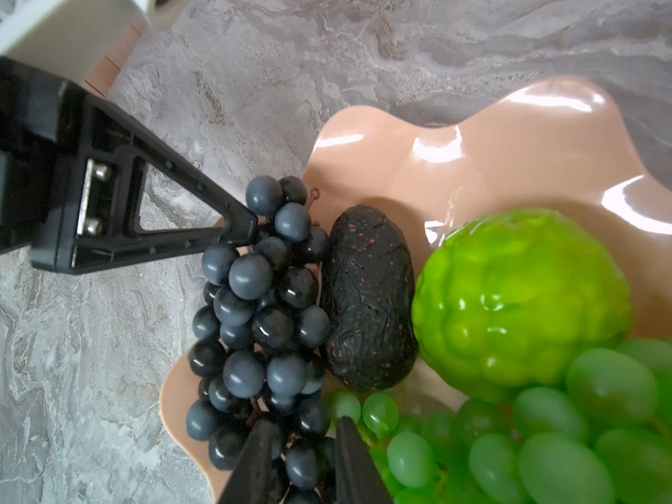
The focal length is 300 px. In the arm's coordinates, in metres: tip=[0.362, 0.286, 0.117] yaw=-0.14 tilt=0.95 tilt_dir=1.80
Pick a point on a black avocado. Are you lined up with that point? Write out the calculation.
Black avocado: pixel (370, 348)
Going straight down, the gripper lands at: (373, 415)
Gap right in the picture ≈ 0.016 m
Gap up in the picture ≈ 0.029 m
Picture right, in the arm's axes = (cos(yaw), sin(yaw)) = (cos(-0.14), sin(-0.14)) = (0.990, -0.140)
Picture up, in the arm's axes = (-sin(yaw), cos(yaw)) = (0.140, 0.990)
Move = gap right * picture right + gap up * picture up = 0.016 * (0.990, -0.140) + 0.029 * (0.140, 0.990) = (0.020, 0.026) m
New position = tip + move = (0.362, 0.286) + (0.020, 0.026) = (0.382, 0.312) m
Length of the move = sqrt(0.020^2 + 0.026^2) = 0.033 m
Lined up (within 0.02 m)? 0.033 >= 0.02, so no
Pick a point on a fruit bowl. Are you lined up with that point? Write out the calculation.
Fruit bowl: pixel (543, 150)
Going straight down, the gripper lands at: (373, 415)
Gap right in the picture ≈ 0.097 m
Gap up in the picture ≈ 0.100 m
Picture right, in the arm's axes = (cos(yaw), sin(yaw)) = (cos(-0.14), sin(-0.14)) = (0.990, -0.140)
Picture up, in the arm's axes = (-sin(yaw), cos(yaw)) = (0.140, 0.990)
Move = gap right * picture right + gap up * picture up = 0.097 * (0.990, -0.140) + 0.100 * (0.140, 0.990) = (0.110, 0.085) m
New position = tip + move = (0.362, 0.286) + (0.110, 0.085) = (0.472, 0.371) m
Length of the move = sqrt(0.110^2 + 0.085^2) = 0.139 m
Lined up (within 0.02 m)? 0.139 >= 0.02, so no
